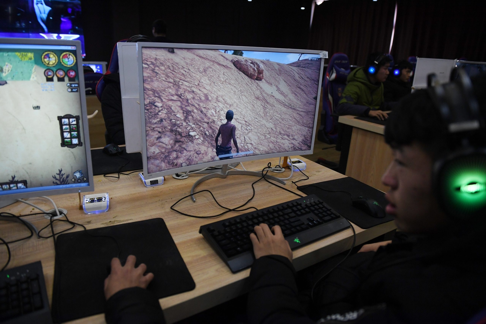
<question>Quick one: the white widescreen monitor located at (217,91) or the curved monitor stand, which is farther out from the camera?
A: the white widescreen monitor
B: the curved monitor stand</question>
<answer>B</answer>
<question>what is distance between the curved monitor stand located at (230,173) and the black mechanical keyboard located at (284,215)
A: 422 millimeters
B: 172 millimeters
C: 270 millimeters</question>
<answer>A</answer>
<question>I'd like the distance from the camera to point (332,230).
A: 1135 millimeters
B: 1990 millimeters</question>
<answer>A</answer>
<question>How much is the distance from the white widescreen monitor located at (217,91) to point (469,258)?
A: 1660 millimeters
B: 873 millimeters</question>
<answer>B</answer>
